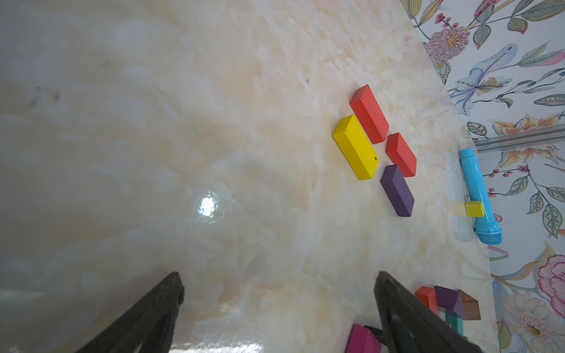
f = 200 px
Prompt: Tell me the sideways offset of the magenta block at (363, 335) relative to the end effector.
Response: Just about 7.2 centimetres right.

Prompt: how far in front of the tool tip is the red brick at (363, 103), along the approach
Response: The red brick at (363, 103): 16.5 centimetres.

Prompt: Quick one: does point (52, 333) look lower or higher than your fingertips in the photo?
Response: In the photo, point (52, 333) appears lower than the fingertips.

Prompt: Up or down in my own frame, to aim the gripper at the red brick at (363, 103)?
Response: For pointing at the red brick at (363, 103), the required vertical shift in the tool frame is up.

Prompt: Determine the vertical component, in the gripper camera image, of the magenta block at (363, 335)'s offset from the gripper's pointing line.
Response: It's 10.6 centimetres down.

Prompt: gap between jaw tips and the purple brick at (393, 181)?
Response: The fingertips are 20.0 centimetres from the purple brick at (393, 181).

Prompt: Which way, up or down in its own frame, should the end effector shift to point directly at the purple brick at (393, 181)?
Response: For pointing at the purple brick at (393, 181), the required vertical shift in the gripper's frame is down.

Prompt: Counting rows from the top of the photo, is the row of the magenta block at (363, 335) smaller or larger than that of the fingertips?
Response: The row number is larger for the magenta block at (363, 335).

